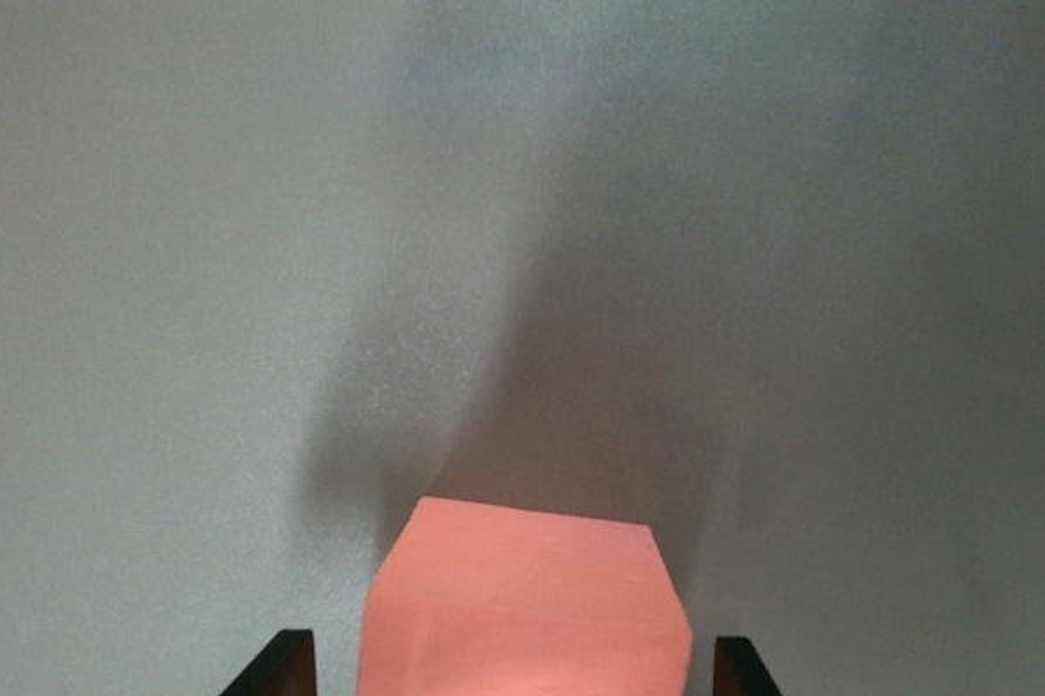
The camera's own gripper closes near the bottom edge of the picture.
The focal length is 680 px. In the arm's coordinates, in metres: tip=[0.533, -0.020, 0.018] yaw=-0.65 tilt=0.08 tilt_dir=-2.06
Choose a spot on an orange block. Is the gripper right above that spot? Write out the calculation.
Orange block: at (526, 639)
Spot straight below the gripper: (515, 671)
Error right in the image ≈ 0.005 m
Error up in the image ≈ 0.025 m
Image right, in the arm's axes = (cos(yaw), sin(yaw)) = (cos(-0.65), sin(-0.65)) = (0.796, -0.605)
Image up, in the arm's axes = (-sin(yaw), cos(yaw)) = (0.605, 0.796)
Move = error right * image right + error up * image up = 0.005 * (0.796, -0.605) + 0.025 * (0.605, 0.796) = (0.019, 0.017) m
Goal = tip + move = (0.533, -0.020) + (0.019, 0.017) = (0.552, -0.003) m
Length of the move = sqrt(0.019^2 + 0.017^2) = 0.025 m
Lined up (within 0.02 m)? 0.025 >= 0.02, so no
